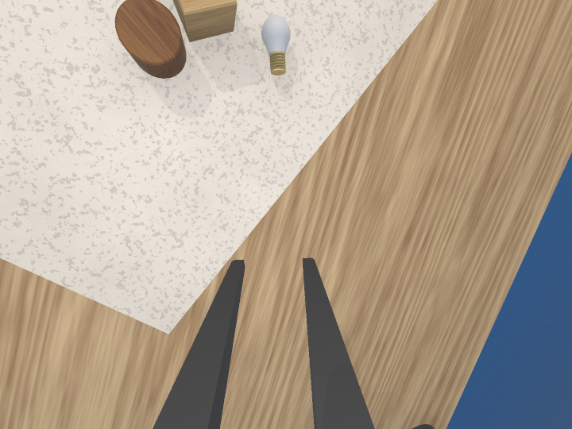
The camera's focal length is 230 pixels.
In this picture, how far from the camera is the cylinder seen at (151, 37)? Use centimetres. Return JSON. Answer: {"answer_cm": 13.5}
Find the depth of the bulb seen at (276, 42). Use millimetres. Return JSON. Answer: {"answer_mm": 161}
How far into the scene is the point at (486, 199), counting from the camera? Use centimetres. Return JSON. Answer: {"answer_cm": 28.2}
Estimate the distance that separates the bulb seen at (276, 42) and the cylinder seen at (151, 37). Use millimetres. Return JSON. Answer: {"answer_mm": 80}
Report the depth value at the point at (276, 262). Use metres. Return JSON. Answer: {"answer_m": 0.217}
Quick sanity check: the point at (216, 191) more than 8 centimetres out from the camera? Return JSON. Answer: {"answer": true}
